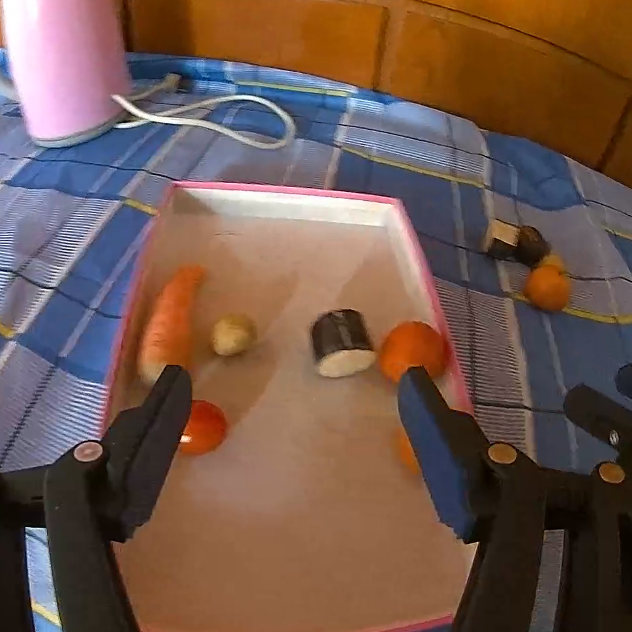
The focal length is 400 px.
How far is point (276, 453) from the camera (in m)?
0.195
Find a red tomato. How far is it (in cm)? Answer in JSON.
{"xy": [204, 434], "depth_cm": 17.9}
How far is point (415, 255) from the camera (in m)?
0.278
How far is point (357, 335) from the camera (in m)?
0.215
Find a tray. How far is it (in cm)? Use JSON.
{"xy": [295, 537], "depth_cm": 16.4}
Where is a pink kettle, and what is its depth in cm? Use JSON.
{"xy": [62, 39], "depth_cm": 32.3}
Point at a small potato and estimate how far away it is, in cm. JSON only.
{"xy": [237, 331], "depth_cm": 22.2}
